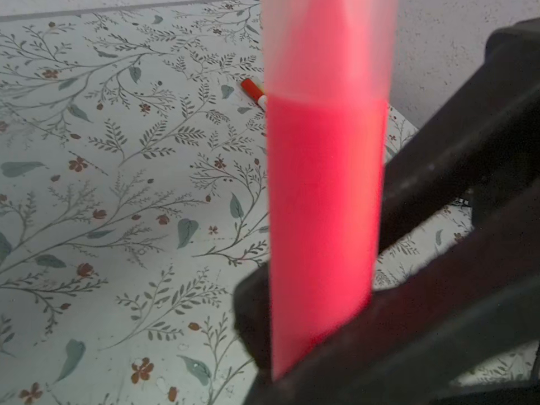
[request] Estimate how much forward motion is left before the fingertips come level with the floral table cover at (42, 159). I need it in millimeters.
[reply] Approx. 270 millimeters.
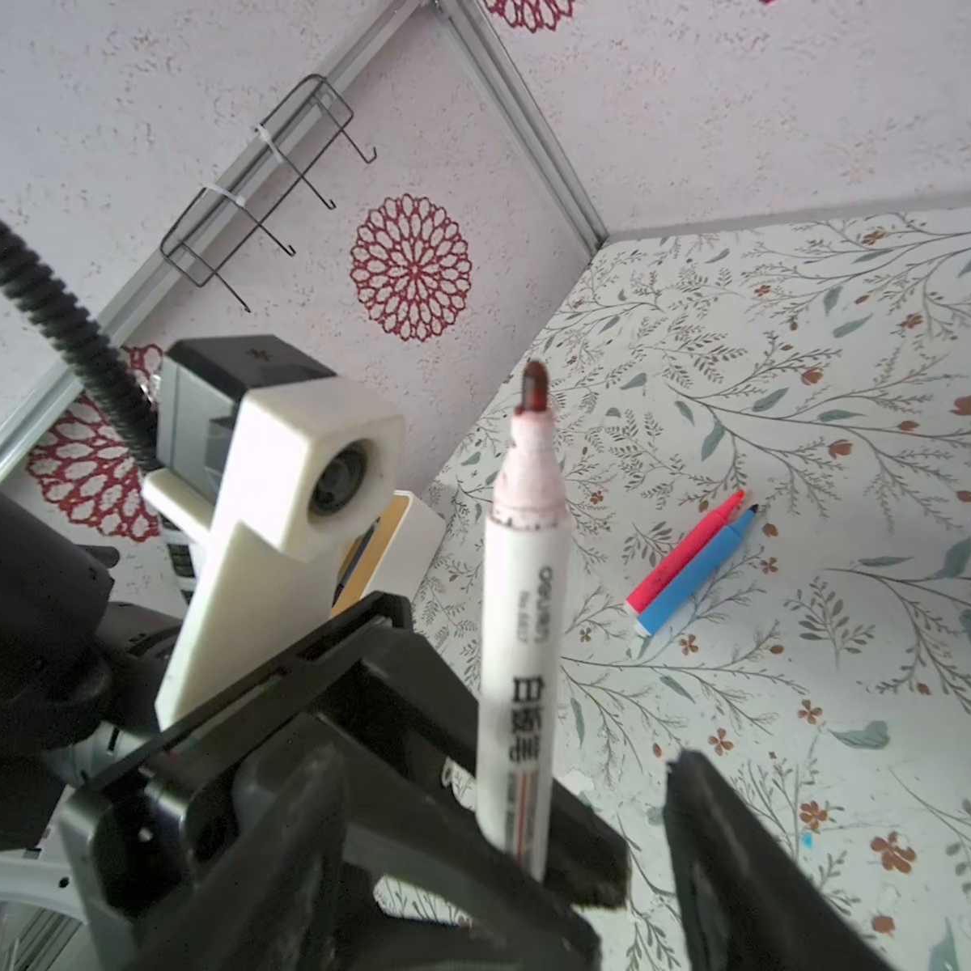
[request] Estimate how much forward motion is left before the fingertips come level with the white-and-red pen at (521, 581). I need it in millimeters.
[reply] Approx. 12 millimeters.
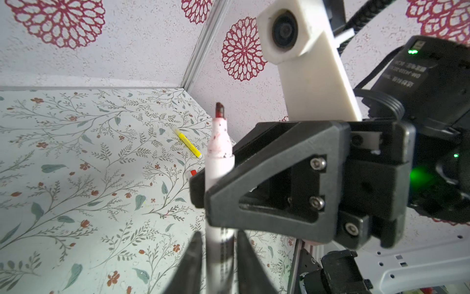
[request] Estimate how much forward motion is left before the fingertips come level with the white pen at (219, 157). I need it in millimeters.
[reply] Approx. 10 millimeters.
